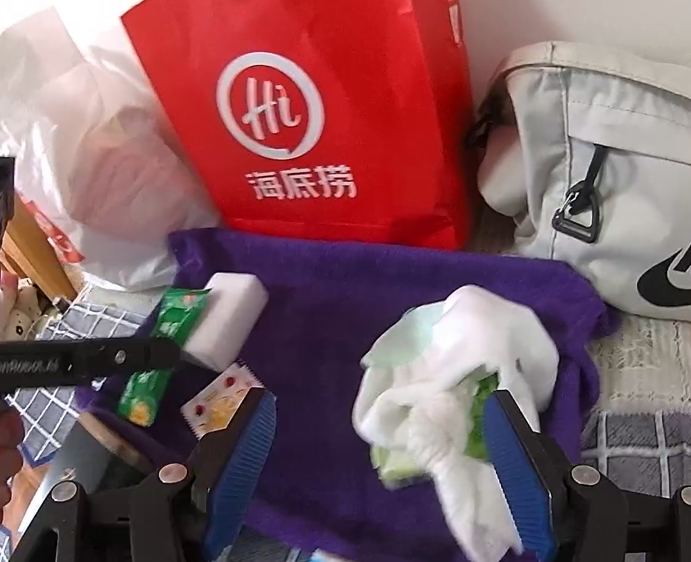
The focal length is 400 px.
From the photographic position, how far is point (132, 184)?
1.088 feet

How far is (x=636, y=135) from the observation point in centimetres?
16.8

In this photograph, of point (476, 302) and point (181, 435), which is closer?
point (476, 302)

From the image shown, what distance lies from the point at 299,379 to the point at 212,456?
194mm

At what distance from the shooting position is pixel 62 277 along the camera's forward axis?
2.635 feet

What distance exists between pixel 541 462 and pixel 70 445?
287 millimetres

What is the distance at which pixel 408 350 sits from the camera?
8.21 inches

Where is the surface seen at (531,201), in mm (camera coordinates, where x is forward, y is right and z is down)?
(243, 125, -55)

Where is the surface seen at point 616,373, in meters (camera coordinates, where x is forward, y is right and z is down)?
(0.208, 0.175, 0.060)

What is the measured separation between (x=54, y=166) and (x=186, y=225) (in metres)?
0.151

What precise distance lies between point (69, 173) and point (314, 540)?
0.342 metres

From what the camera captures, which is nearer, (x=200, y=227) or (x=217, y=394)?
(x=217, y=394)

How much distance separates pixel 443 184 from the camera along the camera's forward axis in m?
0.254

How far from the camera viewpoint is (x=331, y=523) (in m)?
0.193

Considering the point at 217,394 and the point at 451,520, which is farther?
the point at 217,394

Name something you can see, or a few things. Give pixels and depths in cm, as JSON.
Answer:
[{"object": "white plastic bag", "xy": [76, 146], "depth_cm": 28.1}, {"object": "red paper bag", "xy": [320, 101], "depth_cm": 23.5}, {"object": "white glove", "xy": [455, 371], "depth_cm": 17.3}, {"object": "grey Nike pouch", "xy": [686, 191], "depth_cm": 16.1}]

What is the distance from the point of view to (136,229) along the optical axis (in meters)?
0.345

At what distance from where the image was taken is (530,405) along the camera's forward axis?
0.553 feet
